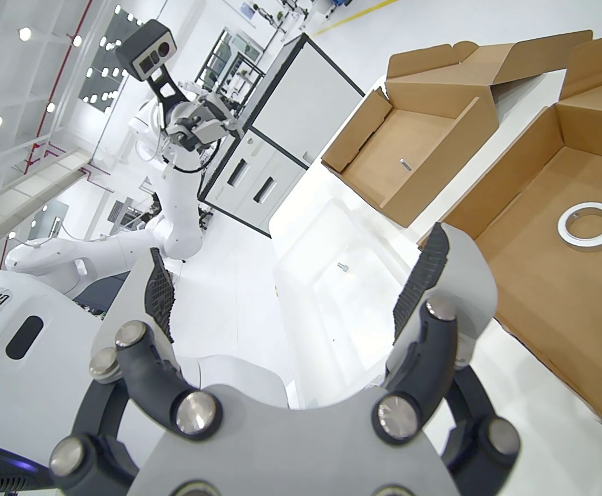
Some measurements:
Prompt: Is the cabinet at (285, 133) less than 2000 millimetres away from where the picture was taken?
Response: Yes

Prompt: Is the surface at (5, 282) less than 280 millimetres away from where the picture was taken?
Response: No

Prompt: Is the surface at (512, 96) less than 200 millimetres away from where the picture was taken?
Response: No

